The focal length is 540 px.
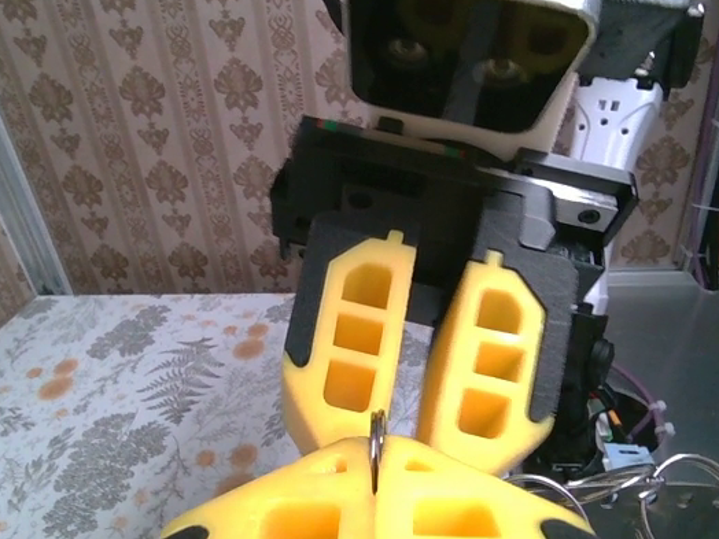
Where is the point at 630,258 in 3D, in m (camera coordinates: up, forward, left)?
(0.016, 0.780, -0.399)

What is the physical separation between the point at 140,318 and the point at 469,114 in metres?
0.748

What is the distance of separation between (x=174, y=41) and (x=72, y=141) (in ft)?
0.770

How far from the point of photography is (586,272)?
0.158 m

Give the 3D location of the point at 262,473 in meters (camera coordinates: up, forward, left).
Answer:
(-0.199, 0.519, 0.094)

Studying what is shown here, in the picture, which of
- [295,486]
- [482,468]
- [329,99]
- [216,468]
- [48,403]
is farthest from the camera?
[329,99]

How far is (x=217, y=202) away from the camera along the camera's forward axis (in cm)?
81.6

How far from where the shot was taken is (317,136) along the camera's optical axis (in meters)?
0.142

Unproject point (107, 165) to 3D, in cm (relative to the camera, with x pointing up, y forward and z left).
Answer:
(15.8, 80.8, 38.2)

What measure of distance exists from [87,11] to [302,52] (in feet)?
0.952

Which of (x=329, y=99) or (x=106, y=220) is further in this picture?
(x=106, y=220)

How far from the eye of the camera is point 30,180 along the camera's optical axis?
838 millimetres

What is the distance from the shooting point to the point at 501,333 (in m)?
0.124

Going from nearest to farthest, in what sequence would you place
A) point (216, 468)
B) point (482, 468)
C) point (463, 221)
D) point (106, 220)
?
point (482, 468) → point (463, 221) → point (216, 468) → point (106, 220)

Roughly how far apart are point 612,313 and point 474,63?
67.3 centimetres

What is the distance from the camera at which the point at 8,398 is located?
2.122 feet

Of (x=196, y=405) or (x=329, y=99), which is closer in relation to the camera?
(x=196, y=405)

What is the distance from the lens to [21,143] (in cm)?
80.7

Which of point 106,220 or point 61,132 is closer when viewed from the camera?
point 61,132

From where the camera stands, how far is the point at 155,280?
90.8 centimetres

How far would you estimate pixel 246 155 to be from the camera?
0.771 meters

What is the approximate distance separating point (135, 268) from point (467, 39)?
0.895 metres

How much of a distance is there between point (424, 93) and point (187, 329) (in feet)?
2.244
